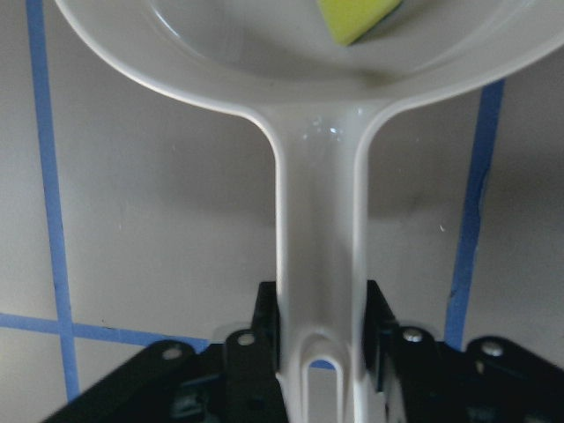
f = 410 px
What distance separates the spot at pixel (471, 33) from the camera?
16.9 cm
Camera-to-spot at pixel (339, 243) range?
14.6 cm
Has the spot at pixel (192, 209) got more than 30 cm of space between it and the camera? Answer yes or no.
no
